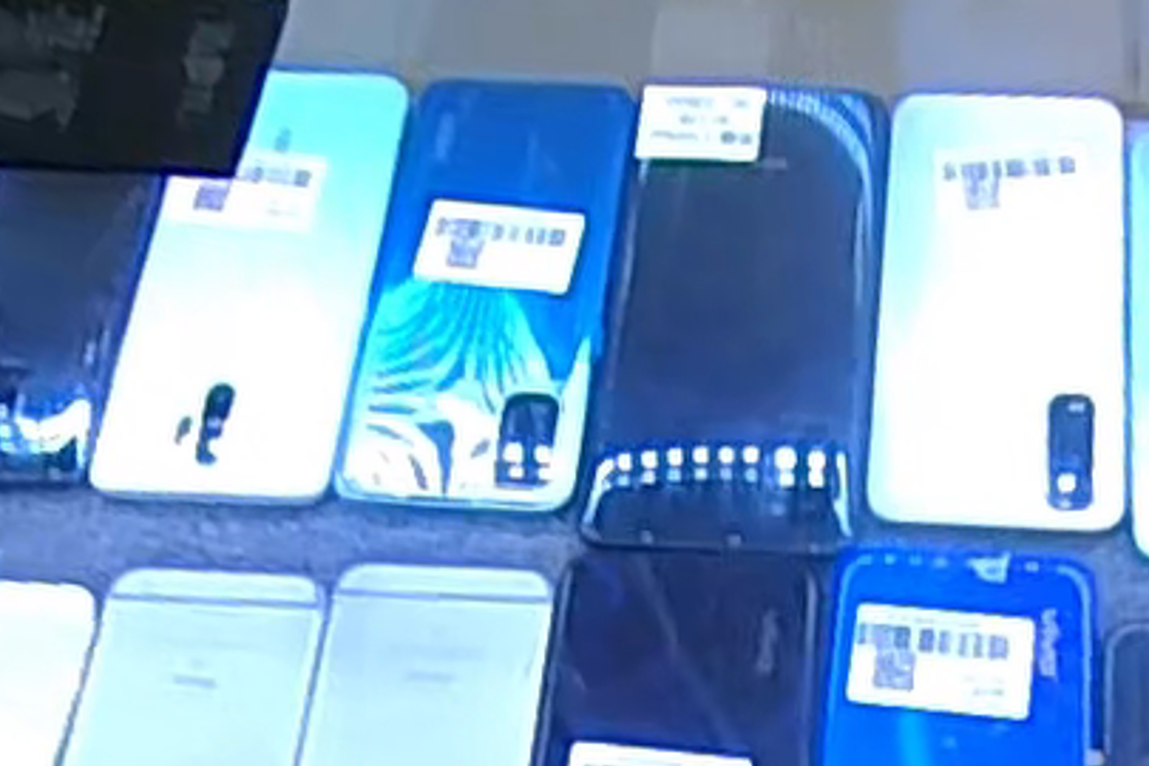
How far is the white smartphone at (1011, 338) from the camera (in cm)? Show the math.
Opposite edges: (1005, 96), (994, 527)
True size across the view ≈ 13.5 cm
Size in pixels = √((1005 - 994)² + (527 - 96)²) = 431 px
Focal length ≈ 1890 px
Distance from the camera = focal length · true size / size in pixels = 1890 · 13.5 / 431 = 59.2 cm
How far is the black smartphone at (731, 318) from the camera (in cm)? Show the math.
Opposite edges: (766, 87), (713, 549)
True size across the view ≈ 14.6 cm
Size in pixels = √((766 - 713)² + (549 - 87)²) = 465 px
Distance from the camera = focal length · true size / size in pixels = 1890 · 14.6 / 465 = 59.3 cm
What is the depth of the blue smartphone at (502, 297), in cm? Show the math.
Opposite edges: (522, 81), (453, 507)
True size across the view ≈ 13.7 cm
Size in pixels = √((522 - 453)² + (507 - 81)²) = 432 px
Distance from the camera = focal length · true size / size in pixels = 1890 · 13.7 / 432 = 59.9 cm
